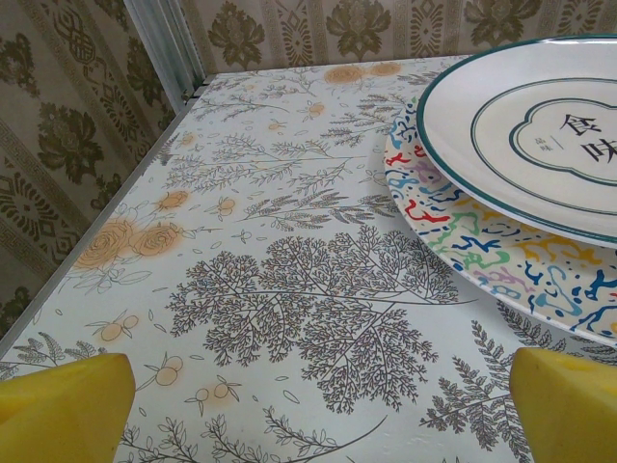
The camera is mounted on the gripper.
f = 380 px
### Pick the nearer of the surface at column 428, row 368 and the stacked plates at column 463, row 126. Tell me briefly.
The surface at column 428, row 368 is closer to the camera.

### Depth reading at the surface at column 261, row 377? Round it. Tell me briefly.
Approximately 17 cm.

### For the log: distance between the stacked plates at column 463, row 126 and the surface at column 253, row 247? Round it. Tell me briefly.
Looks like 15 cm.

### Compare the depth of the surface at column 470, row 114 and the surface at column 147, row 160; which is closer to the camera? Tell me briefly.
It looks like the surface at column 470, row 114 is nearer.

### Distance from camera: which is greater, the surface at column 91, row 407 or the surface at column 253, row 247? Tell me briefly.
It would be the surface at column 253, row 247.

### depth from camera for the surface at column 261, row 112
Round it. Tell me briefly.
I'd estimate 35 cm.

